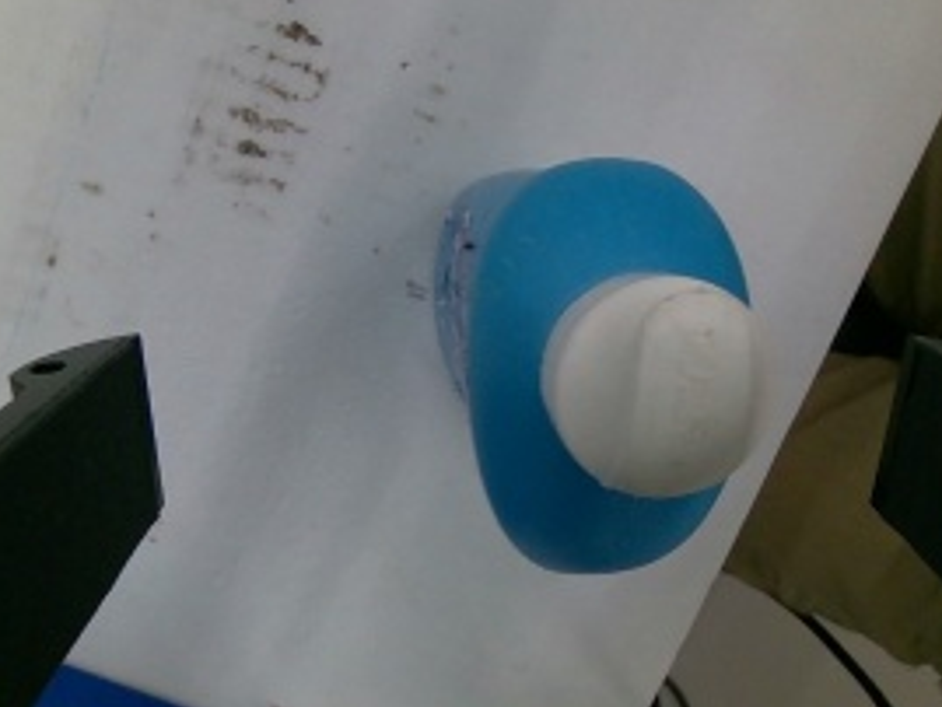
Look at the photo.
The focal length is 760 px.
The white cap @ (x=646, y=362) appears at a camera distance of 10 centimeters.
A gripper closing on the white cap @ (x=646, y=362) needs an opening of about 3 centimeters.
